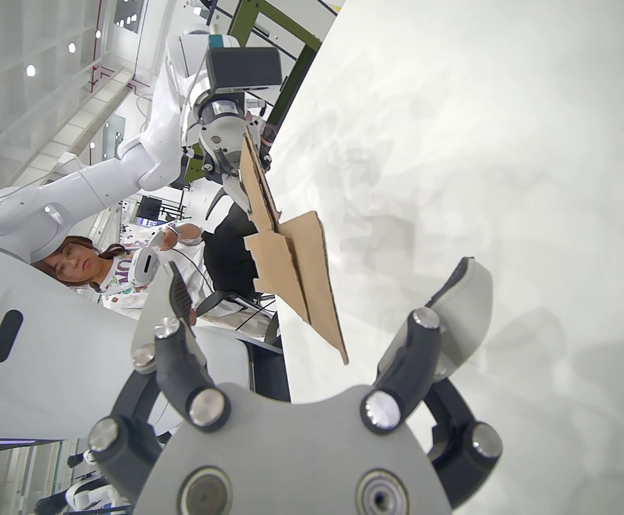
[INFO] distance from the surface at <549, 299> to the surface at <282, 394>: 70 cm
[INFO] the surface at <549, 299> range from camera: 15 cm
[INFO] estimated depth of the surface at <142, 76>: 504 cm
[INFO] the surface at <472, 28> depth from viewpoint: 22 cm
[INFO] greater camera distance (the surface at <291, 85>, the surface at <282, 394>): the surface at <291, 85>
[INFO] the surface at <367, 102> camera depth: 35 cm
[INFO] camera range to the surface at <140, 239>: 97 cm
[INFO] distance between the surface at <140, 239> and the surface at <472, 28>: 117 cm
